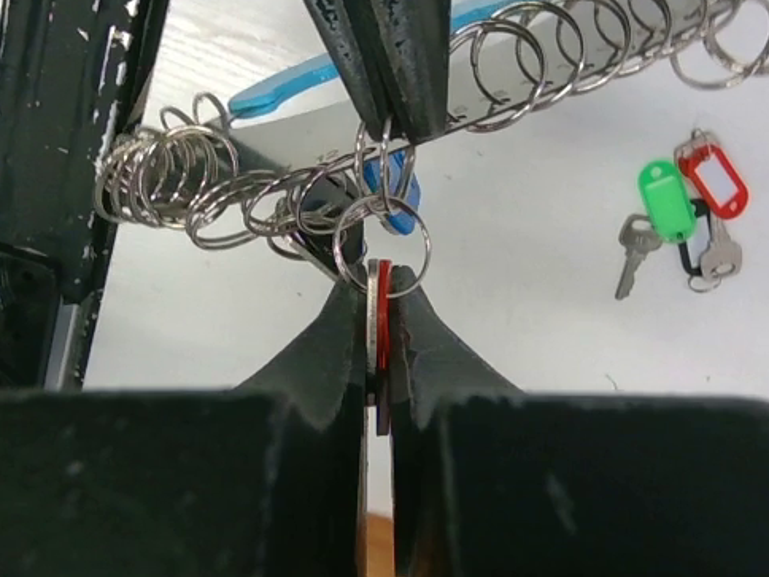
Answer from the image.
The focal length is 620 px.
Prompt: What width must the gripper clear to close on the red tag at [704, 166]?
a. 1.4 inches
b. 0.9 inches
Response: b

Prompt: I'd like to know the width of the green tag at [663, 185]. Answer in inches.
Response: 1.0 inches.

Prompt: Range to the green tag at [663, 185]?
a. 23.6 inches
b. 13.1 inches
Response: b

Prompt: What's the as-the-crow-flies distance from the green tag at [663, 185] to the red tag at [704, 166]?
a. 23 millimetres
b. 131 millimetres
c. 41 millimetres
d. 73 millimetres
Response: a

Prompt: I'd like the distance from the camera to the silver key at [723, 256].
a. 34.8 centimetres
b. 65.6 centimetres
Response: a

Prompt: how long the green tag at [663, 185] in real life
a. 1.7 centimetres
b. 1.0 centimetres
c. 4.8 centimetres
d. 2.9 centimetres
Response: c

